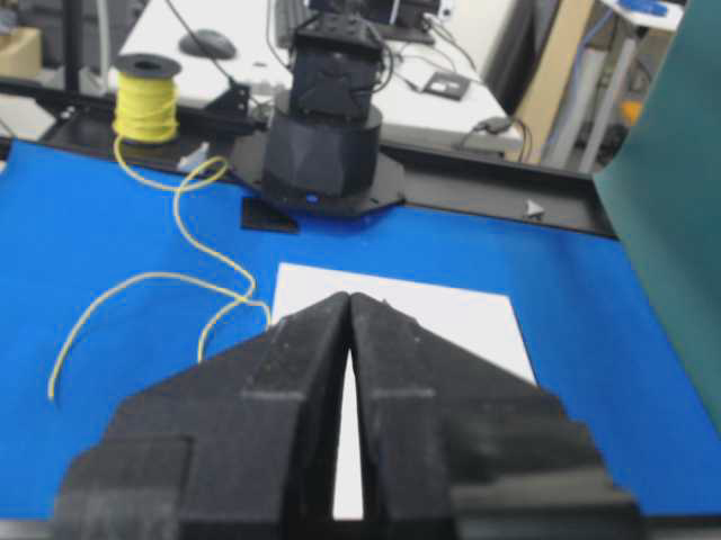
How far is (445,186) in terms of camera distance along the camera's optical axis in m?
0.874

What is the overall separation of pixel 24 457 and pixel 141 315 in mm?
156

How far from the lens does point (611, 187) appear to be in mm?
753

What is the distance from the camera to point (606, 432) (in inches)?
21.39

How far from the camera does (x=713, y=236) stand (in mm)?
556

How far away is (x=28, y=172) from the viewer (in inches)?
28.44

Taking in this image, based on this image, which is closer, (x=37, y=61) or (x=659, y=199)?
(x=659, y=199)

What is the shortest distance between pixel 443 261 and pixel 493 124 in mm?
402

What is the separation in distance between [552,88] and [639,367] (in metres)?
1.806

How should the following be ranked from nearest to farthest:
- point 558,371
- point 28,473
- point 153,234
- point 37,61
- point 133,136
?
point 28,473 → point 558,371 → point 153,234 → point 133,136 → point 37,61

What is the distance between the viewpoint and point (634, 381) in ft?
1.981

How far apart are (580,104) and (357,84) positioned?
87.28 inches

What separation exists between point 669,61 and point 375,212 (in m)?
0.306

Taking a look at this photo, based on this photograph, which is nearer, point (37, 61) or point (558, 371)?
point (558, 371)

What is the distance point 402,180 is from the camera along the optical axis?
814 millimetres

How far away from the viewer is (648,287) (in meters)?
0.653

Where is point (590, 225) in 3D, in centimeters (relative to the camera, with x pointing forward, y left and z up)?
(85.2, -27.4, 6.4)

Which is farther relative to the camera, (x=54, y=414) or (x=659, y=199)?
(x=659, y=199)

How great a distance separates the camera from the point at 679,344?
59.3cm

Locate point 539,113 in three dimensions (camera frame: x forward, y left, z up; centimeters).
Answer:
(229.3, -57.4, 52.6)

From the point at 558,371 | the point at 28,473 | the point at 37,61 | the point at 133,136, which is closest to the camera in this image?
the point at 28,473

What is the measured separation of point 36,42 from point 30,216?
2.757 meters

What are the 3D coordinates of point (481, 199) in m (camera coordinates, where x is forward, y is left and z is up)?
(0.862, -0.148, 0.095)
